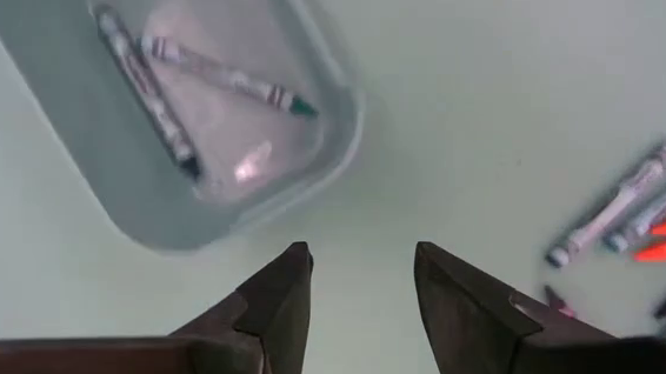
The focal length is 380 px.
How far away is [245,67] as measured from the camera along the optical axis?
0.19 m

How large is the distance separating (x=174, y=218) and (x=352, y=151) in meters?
0.10

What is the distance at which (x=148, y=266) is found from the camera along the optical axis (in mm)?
199

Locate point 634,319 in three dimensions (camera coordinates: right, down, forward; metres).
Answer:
(0.154, 0.067, 0.193)

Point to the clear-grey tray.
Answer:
[335, 145]

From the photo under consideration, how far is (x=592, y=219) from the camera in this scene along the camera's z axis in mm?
191

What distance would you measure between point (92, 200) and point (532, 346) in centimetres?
21.3

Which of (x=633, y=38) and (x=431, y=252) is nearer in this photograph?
(x=431, y=252)

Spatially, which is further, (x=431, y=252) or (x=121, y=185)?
(x=121, y=185)

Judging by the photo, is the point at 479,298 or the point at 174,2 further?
the point at 174,2

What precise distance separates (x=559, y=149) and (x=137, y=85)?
21.1cm

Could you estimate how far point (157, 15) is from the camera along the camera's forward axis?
0.617 feet

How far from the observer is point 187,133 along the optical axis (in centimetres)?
19.1

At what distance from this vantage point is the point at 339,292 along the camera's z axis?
0.20 m

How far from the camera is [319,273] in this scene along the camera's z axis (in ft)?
0.65

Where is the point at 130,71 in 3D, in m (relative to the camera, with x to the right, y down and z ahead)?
(-0.099, -0.057, 0.185)

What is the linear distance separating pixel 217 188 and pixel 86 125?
7.6cm

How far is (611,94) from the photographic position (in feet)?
0.62
